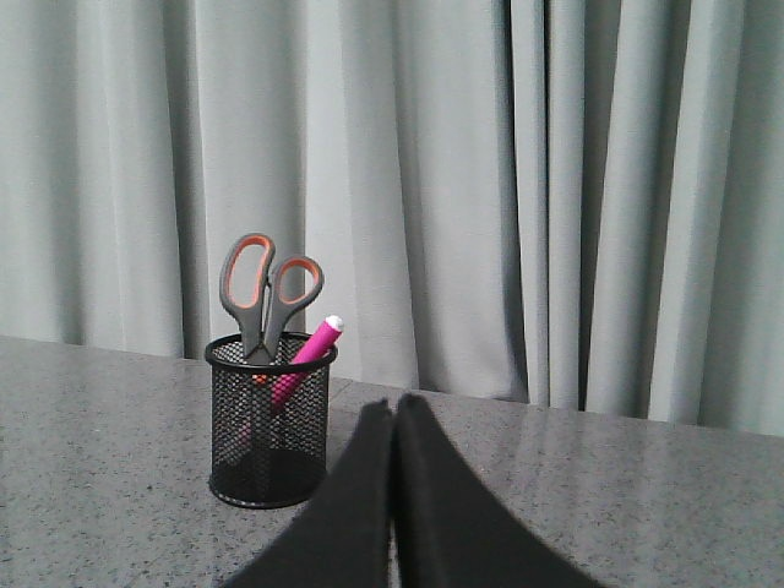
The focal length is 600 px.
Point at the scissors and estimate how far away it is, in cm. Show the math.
Pixel: (260, 331)
Edge pixels: (221, 271), (289, 317)
Size in pixels = √((289 - 221)² + (317 - 271)²) = 82 px
Real size ≈ 6.3 cm
Distance = focal length × real size / size in pixels = 600 × 6.3 / 82 = 46.1 cm
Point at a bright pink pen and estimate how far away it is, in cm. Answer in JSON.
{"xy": [316, 346], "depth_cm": 42.7}
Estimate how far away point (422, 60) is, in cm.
62.1
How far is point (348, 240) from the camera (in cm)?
62.5
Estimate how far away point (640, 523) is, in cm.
39.0
